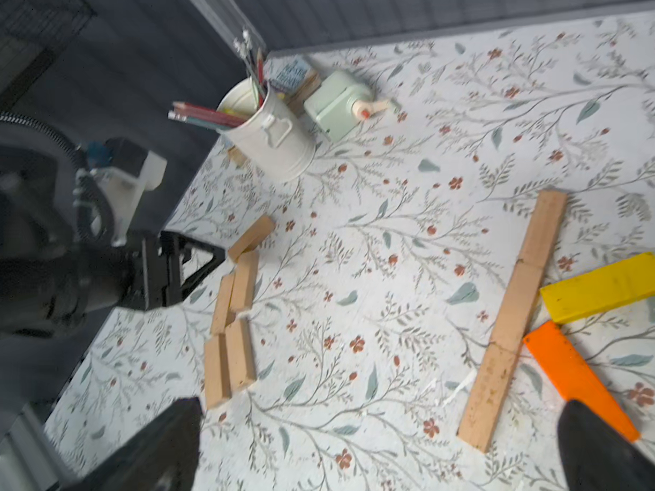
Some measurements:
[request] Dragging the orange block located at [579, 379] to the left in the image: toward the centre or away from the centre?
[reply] toward the centre
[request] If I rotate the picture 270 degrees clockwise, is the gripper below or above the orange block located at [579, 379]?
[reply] below
